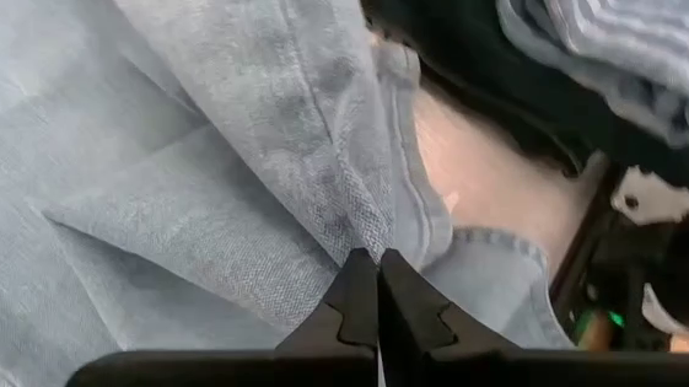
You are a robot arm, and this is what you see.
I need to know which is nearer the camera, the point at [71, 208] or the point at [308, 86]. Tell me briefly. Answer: The point at [308, 86], it seems.
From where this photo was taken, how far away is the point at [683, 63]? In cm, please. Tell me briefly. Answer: Estimated at 19.1 centimeters.
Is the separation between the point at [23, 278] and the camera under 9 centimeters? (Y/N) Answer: N
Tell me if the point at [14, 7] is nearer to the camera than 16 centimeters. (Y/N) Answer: N
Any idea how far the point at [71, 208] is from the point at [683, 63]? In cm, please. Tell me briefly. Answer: 29.9 centimeters or so.
